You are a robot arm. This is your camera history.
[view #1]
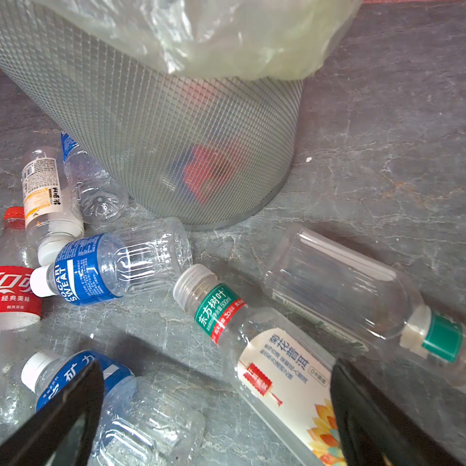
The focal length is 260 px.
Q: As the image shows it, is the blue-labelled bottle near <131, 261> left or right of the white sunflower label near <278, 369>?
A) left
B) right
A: A) left
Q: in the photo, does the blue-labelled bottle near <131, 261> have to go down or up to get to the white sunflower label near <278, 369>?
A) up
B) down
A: B) down
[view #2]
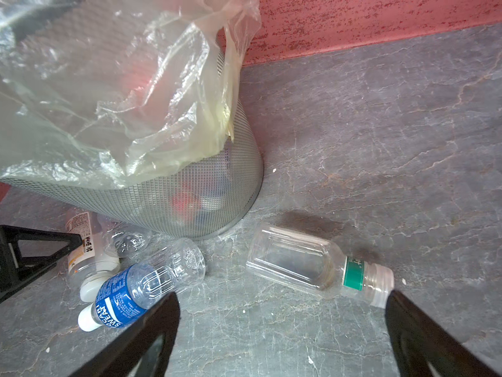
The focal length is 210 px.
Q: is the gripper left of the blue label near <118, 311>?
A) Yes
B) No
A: B) No
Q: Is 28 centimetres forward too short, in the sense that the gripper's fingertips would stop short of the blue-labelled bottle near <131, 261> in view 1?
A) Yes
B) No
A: B) No
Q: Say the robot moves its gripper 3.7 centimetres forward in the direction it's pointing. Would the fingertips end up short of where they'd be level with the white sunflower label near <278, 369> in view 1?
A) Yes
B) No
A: A) Yes
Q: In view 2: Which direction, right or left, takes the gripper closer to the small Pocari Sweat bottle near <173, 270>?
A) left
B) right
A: A) left
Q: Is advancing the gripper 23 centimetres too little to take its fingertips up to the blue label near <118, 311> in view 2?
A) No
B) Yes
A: A) No
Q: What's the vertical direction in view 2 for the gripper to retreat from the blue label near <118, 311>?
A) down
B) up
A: B) up
